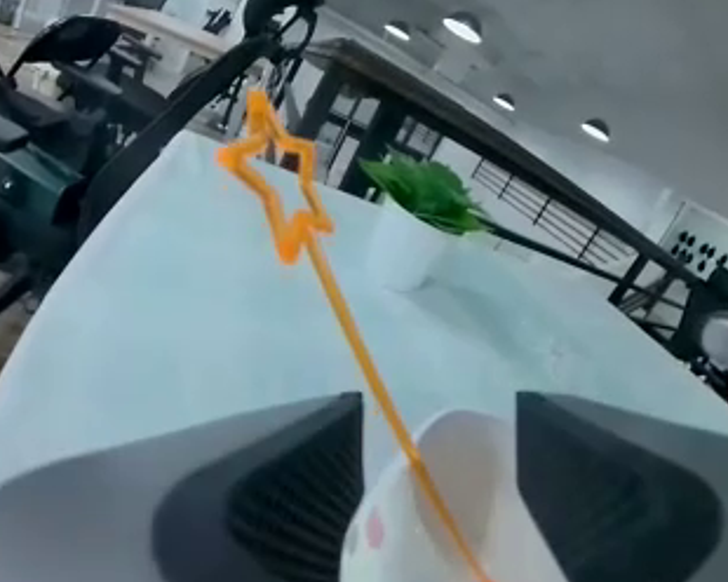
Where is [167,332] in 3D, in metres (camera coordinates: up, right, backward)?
(-0.031, -0.135, -0.243)

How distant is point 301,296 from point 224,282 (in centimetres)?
7.2

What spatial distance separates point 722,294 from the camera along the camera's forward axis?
4.704 feet

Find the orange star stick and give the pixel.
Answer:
(334, 306)

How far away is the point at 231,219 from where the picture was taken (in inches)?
15.61

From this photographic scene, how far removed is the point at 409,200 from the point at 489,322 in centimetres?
21.6

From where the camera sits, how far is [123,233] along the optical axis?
0.293m

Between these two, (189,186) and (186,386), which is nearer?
(186,386)

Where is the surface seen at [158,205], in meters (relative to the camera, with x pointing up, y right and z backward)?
(0.080, -0.215, -0.350)

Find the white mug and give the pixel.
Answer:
[461,576]

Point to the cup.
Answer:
(405,550)

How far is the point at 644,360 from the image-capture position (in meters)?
0.624

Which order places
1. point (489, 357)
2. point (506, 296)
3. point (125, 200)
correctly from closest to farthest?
1. point (125, 200)
2. point (489, 357)
3. point (506, 296)

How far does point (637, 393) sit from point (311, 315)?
53.1 cm

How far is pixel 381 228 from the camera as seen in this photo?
40.7 centimetres

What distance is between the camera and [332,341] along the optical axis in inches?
12.42

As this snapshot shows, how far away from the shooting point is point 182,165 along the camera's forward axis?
44.3 centimetres

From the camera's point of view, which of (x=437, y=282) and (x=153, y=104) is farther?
(x=153, y=104)

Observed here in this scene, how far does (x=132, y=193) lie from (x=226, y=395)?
248 mm

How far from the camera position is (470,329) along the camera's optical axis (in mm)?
439
